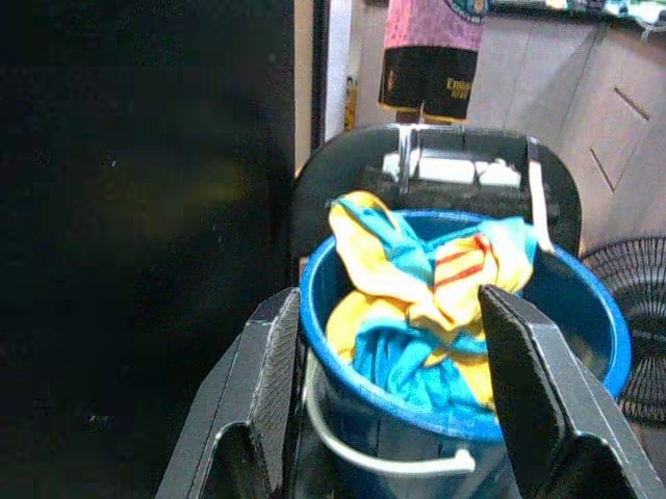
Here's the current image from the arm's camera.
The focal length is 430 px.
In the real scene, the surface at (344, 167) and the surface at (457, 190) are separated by 15.2 centimetres, point to point.
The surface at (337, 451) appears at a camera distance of 37.4 centimetres.
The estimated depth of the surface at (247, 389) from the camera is 7.5 centimetres.
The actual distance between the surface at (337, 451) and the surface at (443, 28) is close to 125.7 centimetres.
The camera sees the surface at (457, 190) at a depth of 53.2 centimetres.
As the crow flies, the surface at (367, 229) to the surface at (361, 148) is 14.9 centimetres.
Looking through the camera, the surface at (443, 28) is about 125.8 centimetres away.
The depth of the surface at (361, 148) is 57.9 centimetres.
